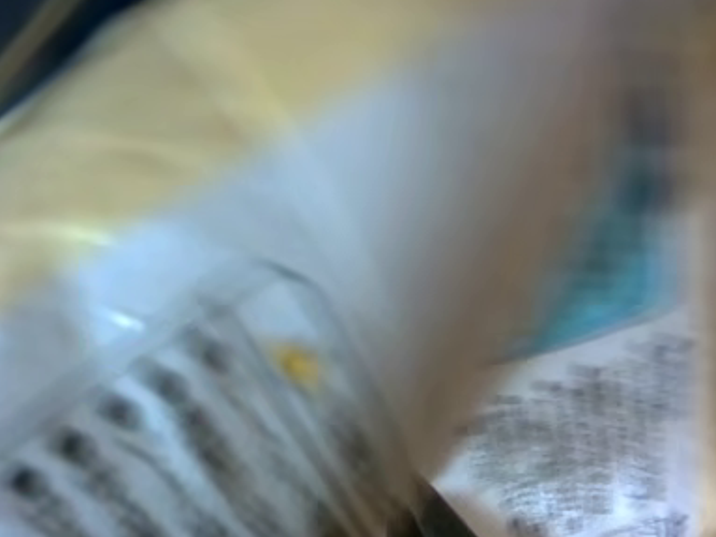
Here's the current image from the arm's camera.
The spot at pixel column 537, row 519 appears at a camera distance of 155mm.
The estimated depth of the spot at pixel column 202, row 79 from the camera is 123mm.
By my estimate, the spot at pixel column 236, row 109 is 125mm from the camera.
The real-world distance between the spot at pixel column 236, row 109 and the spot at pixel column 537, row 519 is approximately 123mm.
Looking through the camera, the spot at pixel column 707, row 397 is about 120mm away.
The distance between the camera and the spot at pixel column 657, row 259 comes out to 108mm.
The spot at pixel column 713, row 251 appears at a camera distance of 103mm.
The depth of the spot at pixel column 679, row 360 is 118mm.
